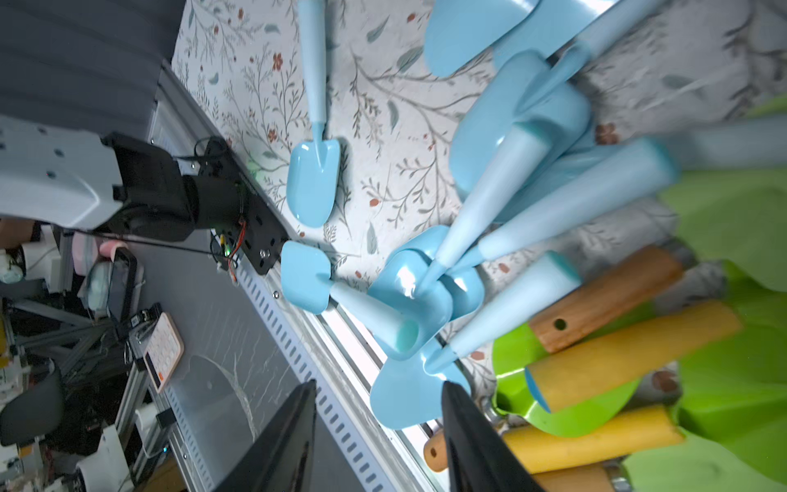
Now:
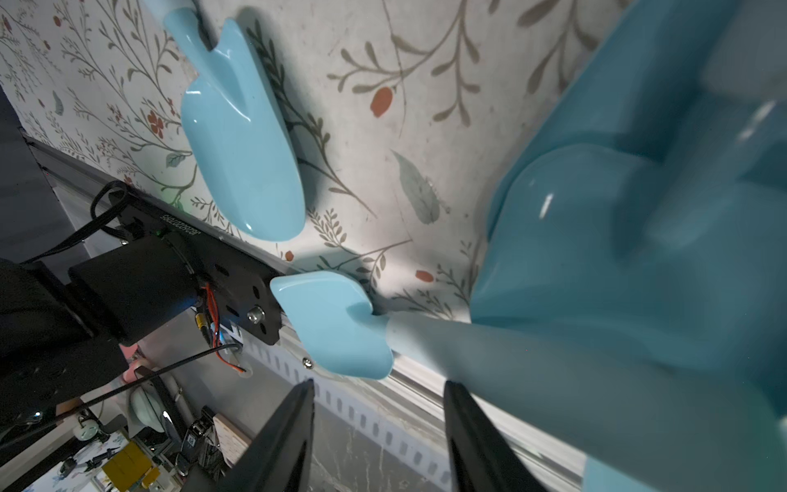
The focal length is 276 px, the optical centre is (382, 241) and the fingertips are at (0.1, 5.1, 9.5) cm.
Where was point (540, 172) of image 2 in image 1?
[405, 254]
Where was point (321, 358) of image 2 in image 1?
[288, 293]
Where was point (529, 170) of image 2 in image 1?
[403, 252]
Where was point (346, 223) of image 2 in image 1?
[338, 235]
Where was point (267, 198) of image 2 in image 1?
[311, 206]
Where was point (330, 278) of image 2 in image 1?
[318, 254]
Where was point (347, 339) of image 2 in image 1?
[309, 288]
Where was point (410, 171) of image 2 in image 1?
[372, 231]
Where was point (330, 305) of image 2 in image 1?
[310, 267]
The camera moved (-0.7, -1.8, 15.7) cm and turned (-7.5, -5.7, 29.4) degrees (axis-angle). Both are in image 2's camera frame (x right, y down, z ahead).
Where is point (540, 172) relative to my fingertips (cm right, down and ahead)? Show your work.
Match in image 1: (405, 254)
Lens distortion: small
With the camera's turn undone = (405, 254) rotated by (7.5, 5.7, -29.4) degrees = (426, 199)
Shift in x = 426 − 540 = -114 px
Pixels from centre = 426 − 382 = 44 px
Depth = (focal length × move right − pixels from centre × move ahead) ÷ shift = (276 × (-0.7) − 44 × 15.7) ÷ (-114) = (-193.2 − 690.8) ÷ (-114) = -884 ÷ (-114) = 7.8 cm
Right of the camera ≈ 4.5 cm
Down from the camera ≈ -1.8 cm
Offset = (right, down, depth) − fingertips = (4.5, -1.8, 7.8) − (0.1, 5.1, 9.5) = (4.4, -6.9, -1.7) cm
Between the fingers? no
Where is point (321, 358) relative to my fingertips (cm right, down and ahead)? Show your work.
Match in image 1: (288, 293)
Lens distortion: small
With the camera's turn undone = (288, 293) rotated by (7.5, 5.7, -29.4) degrees = (345, 288)
Shift in y = 288 − 358 = -70 px
Pixels from centre = 288 − 241 = 47 px
Depth = (focal length × move down − pixels from centre × move ahead) ÷ shift = (276 × (-1.8) − 47 × 15.7) ÷ (-70) = (-496.8 − 737.9) ÷ (-70) = -1234.7 ÷ (-70) = 17.6 cm
Right of the camera ≈ -3.9 cm
Down from the camera ≈ 7.0 cm
Offset = (right, down, depth) − fingertips = (-3.9, 7.0, 17.6) − (0.1, 5.1, 9.5) = (-4.0, 1.9, 8.1) cm
Between the fingers? no
